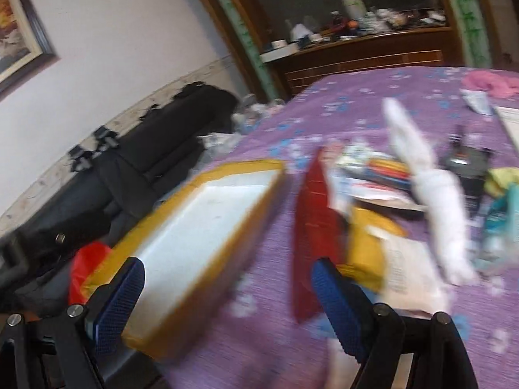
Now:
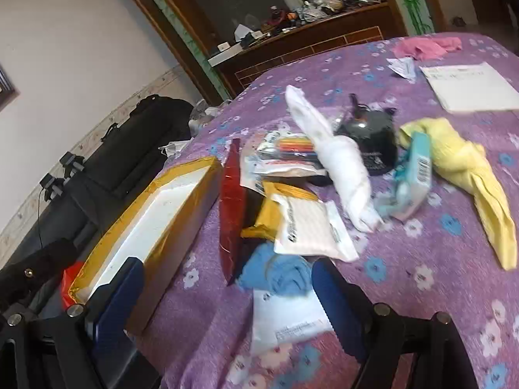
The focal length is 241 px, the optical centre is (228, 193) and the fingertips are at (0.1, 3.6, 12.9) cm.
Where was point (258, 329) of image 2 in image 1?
[332, 386]
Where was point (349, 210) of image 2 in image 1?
[444, 257]
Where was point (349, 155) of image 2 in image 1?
[455, 195]
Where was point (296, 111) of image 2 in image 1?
[399, 131]
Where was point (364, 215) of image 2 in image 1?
[460, 266]
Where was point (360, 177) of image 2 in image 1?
[462, 222]
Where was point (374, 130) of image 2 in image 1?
[477, 172]
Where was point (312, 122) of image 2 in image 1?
[416, 148]
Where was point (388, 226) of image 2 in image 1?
[476, 281]
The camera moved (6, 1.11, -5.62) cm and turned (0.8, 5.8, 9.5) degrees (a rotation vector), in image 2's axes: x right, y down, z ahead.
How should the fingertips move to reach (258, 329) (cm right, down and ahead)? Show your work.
Same point in image 1: (332, 386)
Lens distortion: too large to triangulate
Depth by eye ≈ 18.2 cm
Right of the camera ≈ 2.6 cm
Down from the camera ≈ 11.7 cm
From the fingertips = (right, down, depth) - fingertips = (2.6, 11.7, 18.2) - (0.1, 3.6, 12.9) = (2.5, 8.1, 5.3) cm
Between the fingers? no
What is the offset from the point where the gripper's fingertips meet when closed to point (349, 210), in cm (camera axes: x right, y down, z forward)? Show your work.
Same point in image 1: (444, 257)
Lens distortion: too large to triangulate
Depth by eye ≈ 20.7 cm
Right of the camera ≈ 11.4 cm
Down from the camera ≈ 1.6 cm
From the fingertips = (right, down, depth) - fingertips = (11.4, 1.6, 20.7) - (0.1, 3.6, 12.9) = (11.3, -2.0, 7.8) cm
Between the fingers? no
